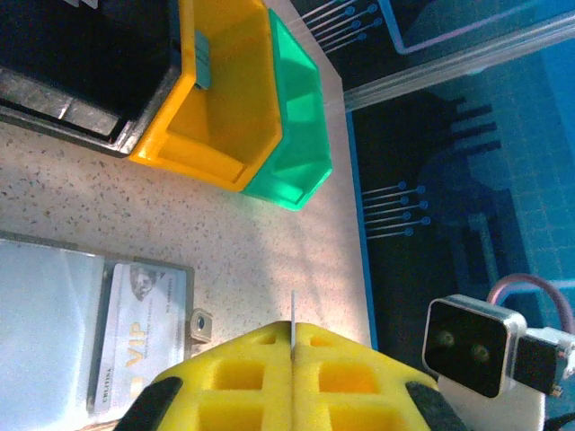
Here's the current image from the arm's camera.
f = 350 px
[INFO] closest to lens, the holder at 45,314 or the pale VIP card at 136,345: holder
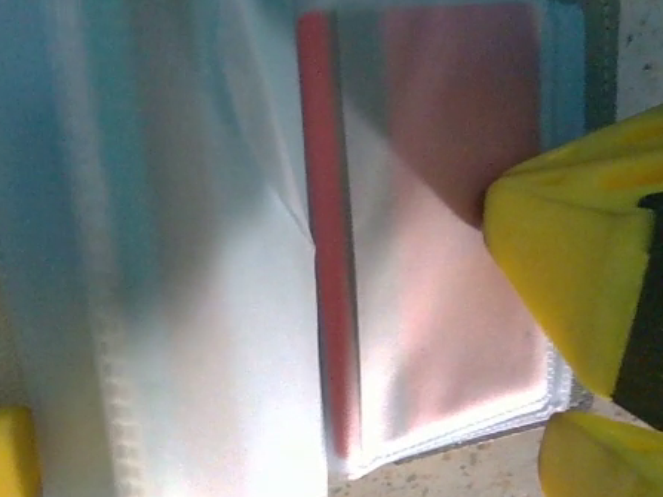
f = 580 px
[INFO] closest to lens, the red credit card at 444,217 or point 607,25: red credit card at 444,217
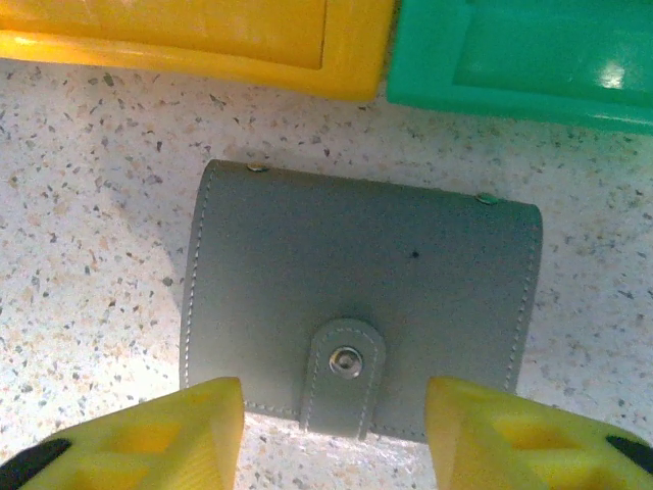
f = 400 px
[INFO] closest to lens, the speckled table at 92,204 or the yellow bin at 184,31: yellow bin
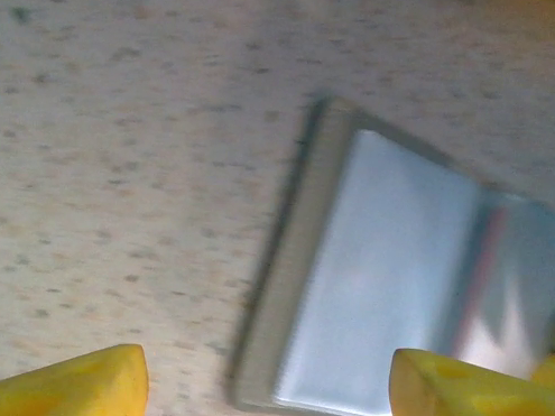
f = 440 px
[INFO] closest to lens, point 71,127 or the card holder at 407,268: point 71,127
